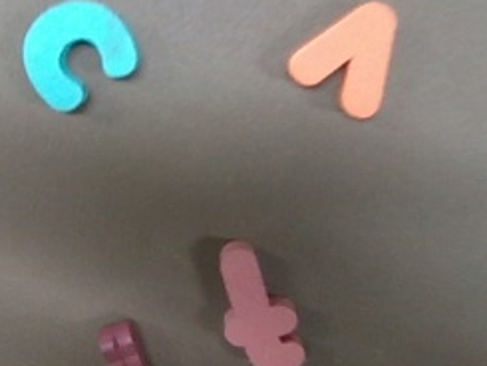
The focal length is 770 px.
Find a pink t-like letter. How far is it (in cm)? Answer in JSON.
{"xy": [261, 309], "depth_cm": 18.2}
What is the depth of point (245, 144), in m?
0.182
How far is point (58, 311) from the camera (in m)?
0.189
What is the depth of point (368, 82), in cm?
17.3
